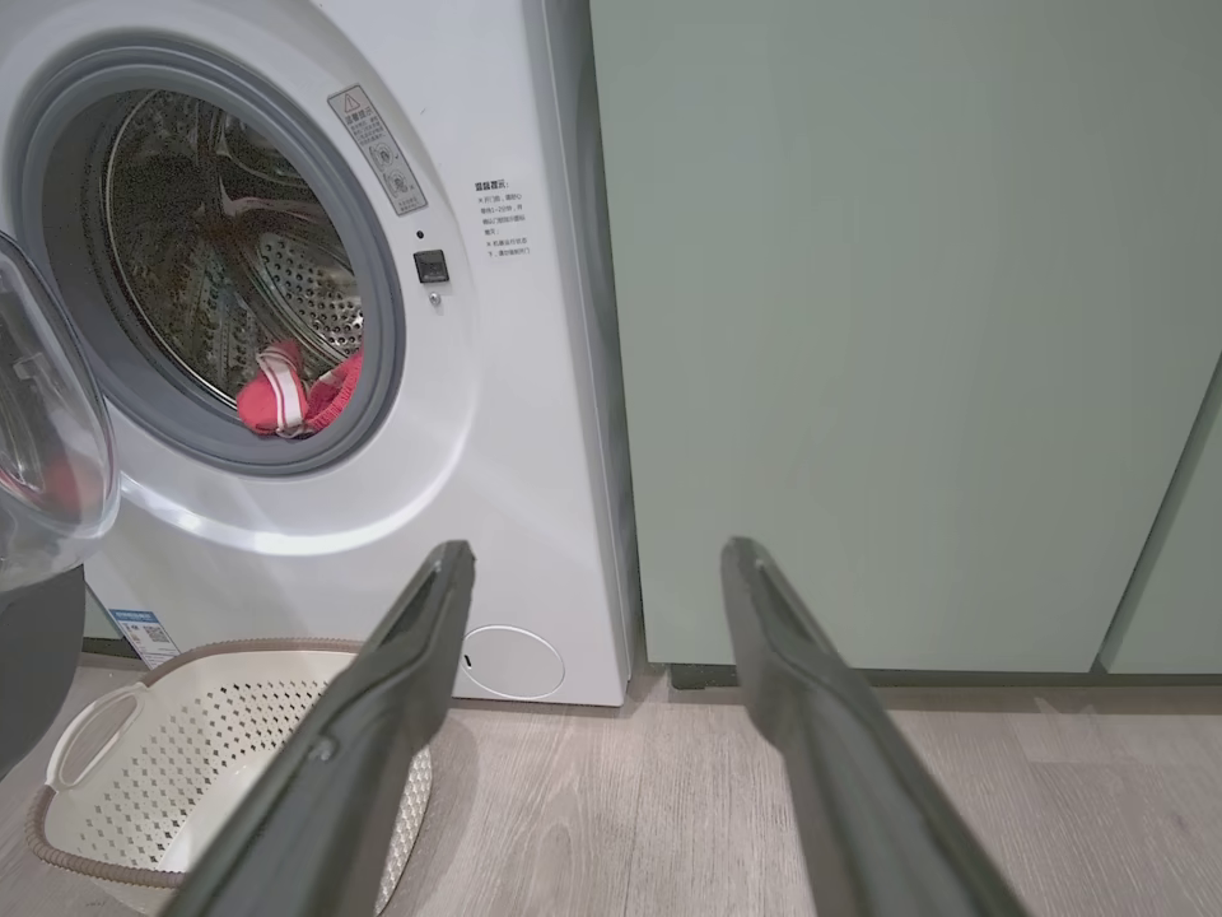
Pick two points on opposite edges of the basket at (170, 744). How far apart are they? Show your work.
Physical span ≈ 25.0 cm
Opposite edges: (73, 872), (250, 640)
Apparent span = √((250 − 73)² + (872 − 640)²) = 292 px
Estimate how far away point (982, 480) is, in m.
0.51
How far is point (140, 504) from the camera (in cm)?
64.2
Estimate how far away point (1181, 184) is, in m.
0.38
